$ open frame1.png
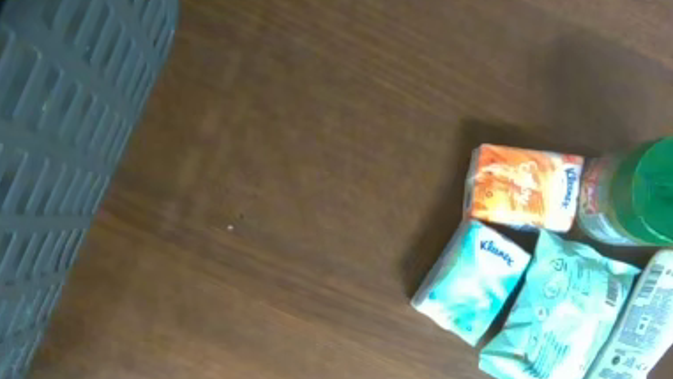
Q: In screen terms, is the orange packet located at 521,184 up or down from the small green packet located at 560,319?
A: up
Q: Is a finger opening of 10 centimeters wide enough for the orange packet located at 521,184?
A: yes
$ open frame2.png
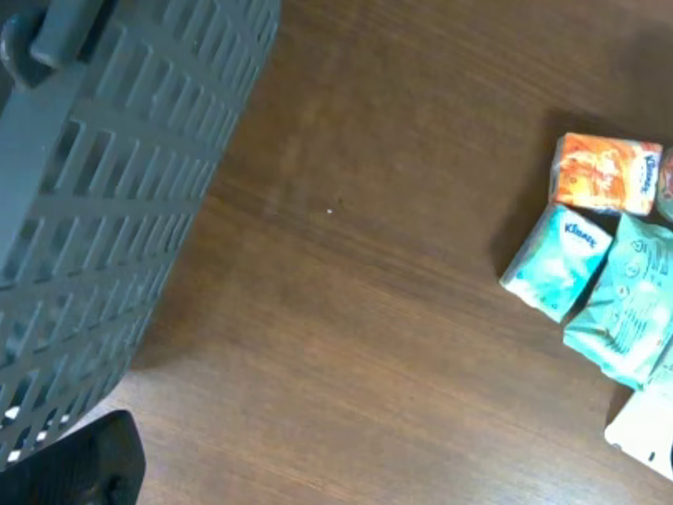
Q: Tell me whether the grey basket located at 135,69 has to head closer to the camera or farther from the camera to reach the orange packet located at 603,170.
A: farther
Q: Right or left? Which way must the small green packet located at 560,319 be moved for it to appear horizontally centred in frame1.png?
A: left
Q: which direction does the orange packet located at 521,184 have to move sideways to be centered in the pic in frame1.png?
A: left
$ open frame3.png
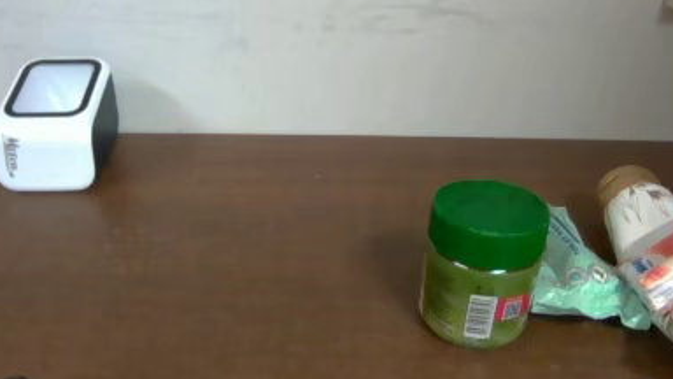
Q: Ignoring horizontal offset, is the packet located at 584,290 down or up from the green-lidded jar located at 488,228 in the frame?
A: down
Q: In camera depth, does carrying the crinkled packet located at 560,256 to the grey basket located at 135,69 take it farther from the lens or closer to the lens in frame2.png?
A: closer
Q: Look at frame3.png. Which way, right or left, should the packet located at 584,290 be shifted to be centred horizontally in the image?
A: left
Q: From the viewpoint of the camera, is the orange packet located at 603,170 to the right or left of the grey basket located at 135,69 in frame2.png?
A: right
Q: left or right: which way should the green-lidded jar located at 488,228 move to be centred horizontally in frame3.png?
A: left
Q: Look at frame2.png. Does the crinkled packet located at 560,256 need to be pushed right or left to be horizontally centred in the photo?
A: left
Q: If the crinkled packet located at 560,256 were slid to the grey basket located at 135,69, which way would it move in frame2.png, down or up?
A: up
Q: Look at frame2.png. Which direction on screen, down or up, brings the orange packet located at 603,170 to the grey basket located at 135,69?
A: up
